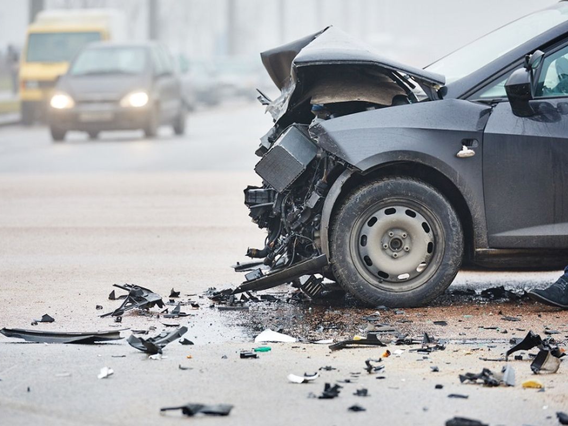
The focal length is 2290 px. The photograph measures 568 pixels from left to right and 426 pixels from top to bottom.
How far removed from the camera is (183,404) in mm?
9683

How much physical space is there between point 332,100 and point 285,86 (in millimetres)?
1741

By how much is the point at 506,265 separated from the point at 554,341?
1.95 m

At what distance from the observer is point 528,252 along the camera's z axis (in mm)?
14047

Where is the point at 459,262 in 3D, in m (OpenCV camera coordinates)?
(1.06, 0.30, 13.91)

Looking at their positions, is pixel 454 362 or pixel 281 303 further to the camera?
pixel 281 303

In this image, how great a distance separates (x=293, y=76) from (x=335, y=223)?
3.36 ft

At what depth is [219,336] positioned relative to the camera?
12.6m

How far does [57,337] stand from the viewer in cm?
1236

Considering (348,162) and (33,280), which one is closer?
(348,162)

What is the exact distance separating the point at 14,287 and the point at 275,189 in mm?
2526

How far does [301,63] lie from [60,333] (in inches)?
98.2

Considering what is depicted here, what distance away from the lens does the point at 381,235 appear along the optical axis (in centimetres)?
1389

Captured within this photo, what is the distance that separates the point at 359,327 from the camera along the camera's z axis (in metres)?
13.0

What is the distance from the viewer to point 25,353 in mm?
11683

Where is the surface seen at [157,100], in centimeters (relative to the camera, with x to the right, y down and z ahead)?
(-269, -239, 4884)

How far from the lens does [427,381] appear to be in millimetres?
10497

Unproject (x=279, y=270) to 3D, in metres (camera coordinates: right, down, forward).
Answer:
(-0.03, 0.35, 13.96)

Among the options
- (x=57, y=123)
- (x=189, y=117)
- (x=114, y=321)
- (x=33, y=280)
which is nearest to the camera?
(x=114, y=321)

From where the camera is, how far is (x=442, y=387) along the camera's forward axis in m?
10.2

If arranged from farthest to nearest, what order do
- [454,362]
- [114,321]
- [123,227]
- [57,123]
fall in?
[57,123], [123,227], [114,321], [454,362]

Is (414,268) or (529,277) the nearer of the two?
(414,268)

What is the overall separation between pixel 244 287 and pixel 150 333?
1471 mm
